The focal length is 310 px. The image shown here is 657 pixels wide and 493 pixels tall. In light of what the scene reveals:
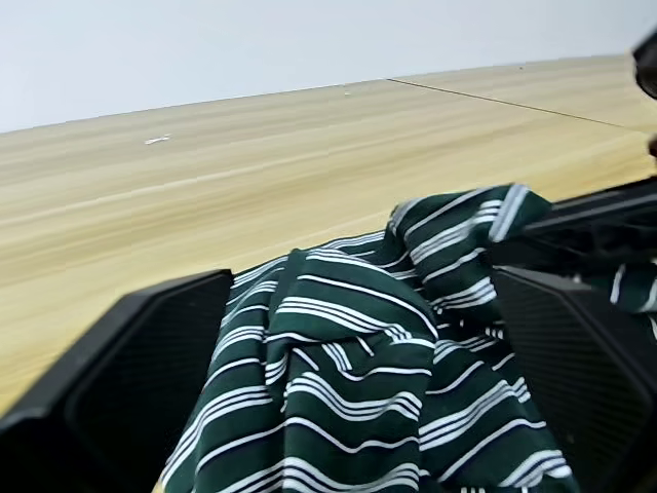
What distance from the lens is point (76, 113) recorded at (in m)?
0.566

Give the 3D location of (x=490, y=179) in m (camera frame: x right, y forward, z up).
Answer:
(0.172, 0.349, 0.094)

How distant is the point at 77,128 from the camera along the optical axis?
0.533m

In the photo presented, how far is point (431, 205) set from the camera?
7.05 inches

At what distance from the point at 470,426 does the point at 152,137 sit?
584 millimetres

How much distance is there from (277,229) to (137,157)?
11.49 inches

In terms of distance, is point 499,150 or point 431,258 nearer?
point 431,258

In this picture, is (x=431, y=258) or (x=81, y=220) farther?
(x=81, y=220)

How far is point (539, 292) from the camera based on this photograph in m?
0.073

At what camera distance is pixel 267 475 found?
11.9 centimetres

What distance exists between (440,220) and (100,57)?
0.682 meters

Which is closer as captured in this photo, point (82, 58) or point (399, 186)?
point (399, 186)

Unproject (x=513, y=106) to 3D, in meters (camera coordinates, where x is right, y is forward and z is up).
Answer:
(0.318, 0.559, 0.282)

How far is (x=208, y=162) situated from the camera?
421 mm

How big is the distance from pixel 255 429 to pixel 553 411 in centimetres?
10.9

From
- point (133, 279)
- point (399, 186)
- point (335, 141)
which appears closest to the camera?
point (133, 279)

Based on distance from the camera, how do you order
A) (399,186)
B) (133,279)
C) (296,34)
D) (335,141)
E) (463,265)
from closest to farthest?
(463,265) → (133,279) → (399,186) → (335,141) → (296,34)

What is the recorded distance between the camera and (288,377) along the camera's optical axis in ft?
0.463

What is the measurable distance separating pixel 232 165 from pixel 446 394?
374mm

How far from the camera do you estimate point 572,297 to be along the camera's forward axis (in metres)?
0.064

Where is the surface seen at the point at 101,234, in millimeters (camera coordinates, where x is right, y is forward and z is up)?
(-217, 287, 26)

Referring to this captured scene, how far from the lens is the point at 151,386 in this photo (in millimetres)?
61

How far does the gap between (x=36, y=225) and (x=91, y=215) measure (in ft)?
0.159
